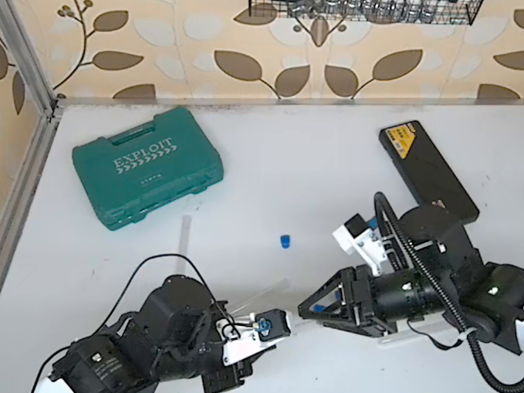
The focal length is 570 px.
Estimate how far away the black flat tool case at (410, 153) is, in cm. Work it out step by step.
Edges: (391, 123), (430, 183)
Physical size ≈ 14.6 cm
Size in pixels = √((430 - 391)² + (183 - 123)²) = 72 px
Distance = focal length × physical size / size in pixels = 570 × 14.6 / 72 = 115.6 cm
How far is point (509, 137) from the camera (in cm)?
116.4
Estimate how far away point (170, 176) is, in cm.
104.1
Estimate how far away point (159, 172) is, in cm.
104.3
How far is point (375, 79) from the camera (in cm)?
122.5
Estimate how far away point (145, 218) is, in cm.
103.7
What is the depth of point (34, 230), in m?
1.045
